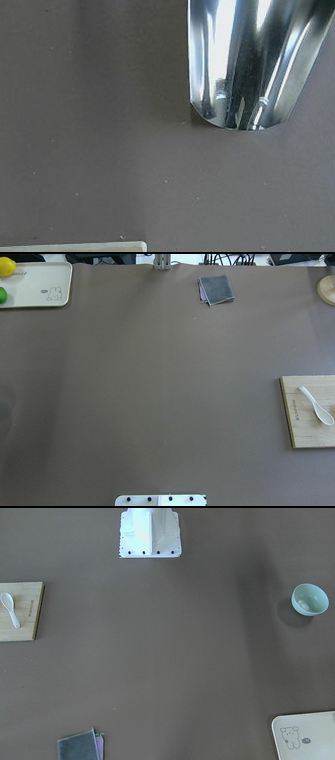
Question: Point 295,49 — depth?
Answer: roughly 32 centimeters

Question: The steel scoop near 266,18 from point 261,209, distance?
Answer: roughly 13 centimeters

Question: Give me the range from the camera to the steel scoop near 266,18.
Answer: roughly 32 centimeters

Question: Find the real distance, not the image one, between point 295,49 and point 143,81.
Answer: roughly 11 centimeters

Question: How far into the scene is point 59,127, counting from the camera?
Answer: roughly 35 centimeters

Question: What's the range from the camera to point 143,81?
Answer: roughly 35 centimeters

